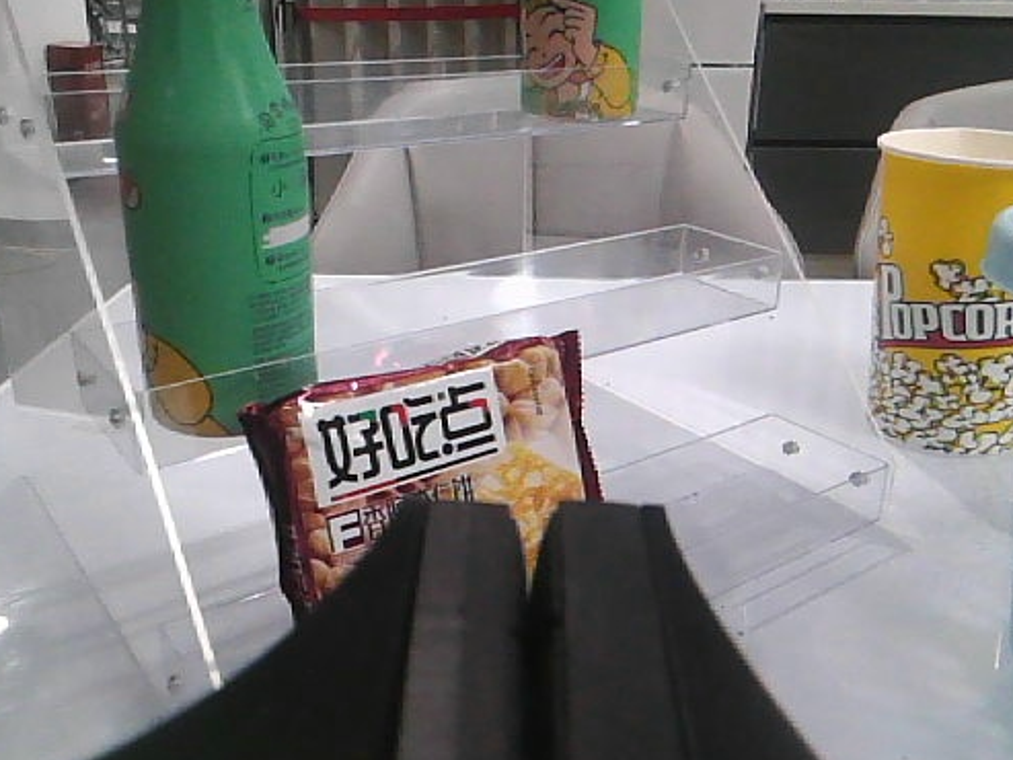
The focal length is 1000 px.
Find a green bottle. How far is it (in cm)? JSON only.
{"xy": [214, 185], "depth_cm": 34.7}
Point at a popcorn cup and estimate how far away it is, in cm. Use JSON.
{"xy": [964, 290], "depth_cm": 55.7}
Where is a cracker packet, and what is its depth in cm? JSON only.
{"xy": [434, 467], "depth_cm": 37.0}
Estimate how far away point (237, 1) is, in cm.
34.3
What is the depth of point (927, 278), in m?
0.57
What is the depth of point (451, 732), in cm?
7.6
